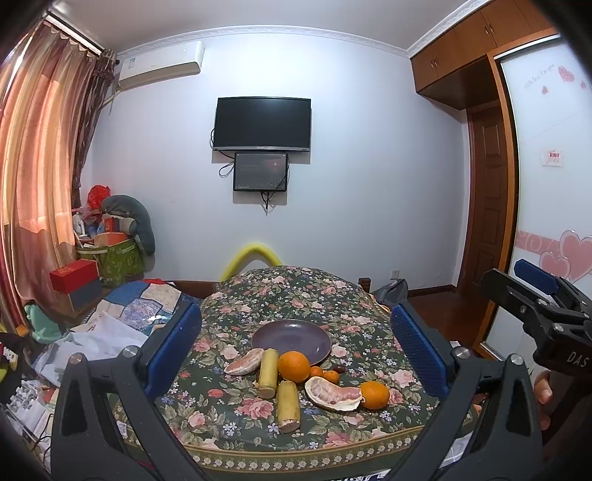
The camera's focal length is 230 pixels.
How much distance lies between the empty purple plate at [291, 339] and the surface at [221, 339], point to point? Roughly is fine. Write numbers in words.
Answer:
Eighteen centimetres
In three-dimensional space, how far apart are the floral cloth at [296, 296] and the surface at [252, 391]? Roughly is fine. Write numbers in words.
Answer:
Forty-seven centimetres
Give the depth of the surface at [221, 339] relative to the camera. Roughly is fine. Write numbers in words.
Answer:
Fifty centimetres
Let me check the distance from the surface at [323, 212] to the green bag at [111, 255]. Roughly is fine. Write numbers in words.
Answer:
One hundred sixty-four centimetres
Work out whether the empty purple plate at [291, 339] or the floral cloth at [296, 296] is the more distant one.
Answer:
The floral cloth
